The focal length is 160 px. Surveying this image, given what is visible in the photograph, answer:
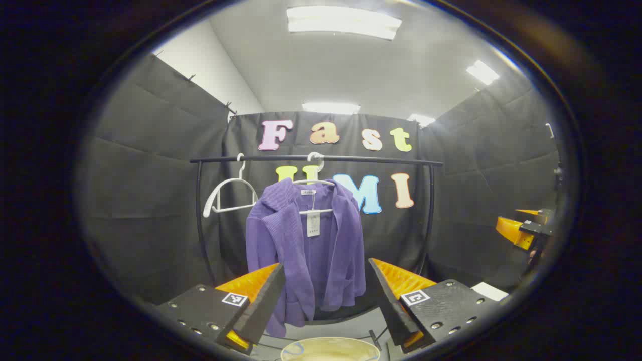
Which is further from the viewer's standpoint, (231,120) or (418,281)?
(231,120)

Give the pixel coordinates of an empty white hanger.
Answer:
(228,193)

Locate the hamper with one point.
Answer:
[328, 348]

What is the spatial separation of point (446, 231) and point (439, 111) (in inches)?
107.33

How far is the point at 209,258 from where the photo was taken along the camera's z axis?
866 millimetres

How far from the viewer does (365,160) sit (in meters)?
0.51

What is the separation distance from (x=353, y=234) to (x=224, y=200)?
1064mm

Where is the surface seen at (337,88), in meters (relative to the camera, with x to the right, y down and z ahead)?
(0.269, -1.807, 2.254)

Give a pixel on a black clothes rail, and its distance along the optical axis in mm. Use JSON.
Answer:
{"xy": [323, 158], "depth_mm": 512}

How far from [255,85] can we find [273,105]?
698 millimetres

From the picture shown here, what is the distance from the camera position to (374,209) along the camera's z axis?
1129 millimetres

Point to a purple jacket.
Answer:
[306,245]

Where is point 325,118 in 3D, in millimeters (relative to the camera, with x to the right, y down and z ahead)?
(35, -675, 1347)

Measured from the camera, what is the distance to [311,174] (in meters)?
1.23

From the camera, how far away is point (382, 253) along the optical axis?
3.596ft

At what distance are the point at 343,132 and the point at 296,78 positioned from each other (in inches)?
60.25

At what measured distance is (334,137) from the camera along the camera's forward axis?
4.318 ft

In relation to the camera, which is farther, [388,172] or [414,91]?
[414,91]

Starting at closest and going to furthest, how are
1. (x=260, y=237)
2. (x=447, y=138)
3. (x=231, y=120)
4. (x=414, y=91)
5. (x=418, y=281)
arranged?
(x=418, y=281)
(x=260, y=237)
(x=447, y=138)
(x=231, y=120)
(x=414, y=91)

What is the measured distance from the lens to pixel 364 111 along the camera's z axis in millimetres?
2889

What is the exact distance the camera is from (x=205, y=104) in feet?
3.08
